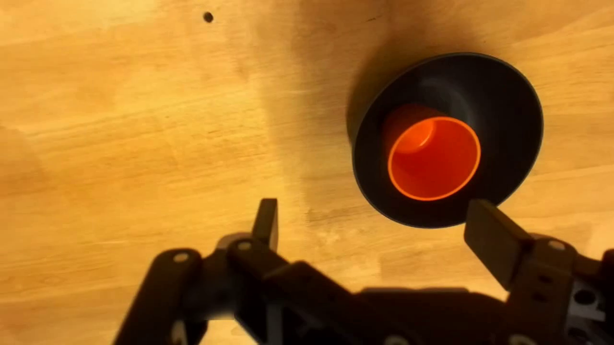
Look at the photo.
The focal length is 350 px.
Question: What is the depth value of the cup at pixel x=436, y=158 in centimeters? Tell me briefly.
Answer: 34.6 centimetres or so.

Question: What's the range from the camera to point x=120, y=71 in centimeters? Tell me briefly.
Answer: Looks like 34.5 centimetres.

Question: Depth estimate for the bowl at pixel x=513, y=114, please. Use centimeters. Tell me briefly.
Answer: About 32.8 centimetres from the camera.

Question: Need depth of point x=31, y=201 from the camera. Use centimeters. Tell me briefly.
Answer: It's roughly 41.1 centimetres from the lens.

Question: camera distance: point x=341, y=85 less than point x=332, y=282? True or false?
Answer: False

Question: I need the actual distance from the cup at pixel x=436, y=158 to the bowl at pixel x=513, y=114, not the on-screen one. Use centimeters. Tell me briefly.
Answer: Close to 7.8 centimetres.

Question: Point x=366, y=73: more than 70 centimetres from the lens or not? True or false?
Answer: False

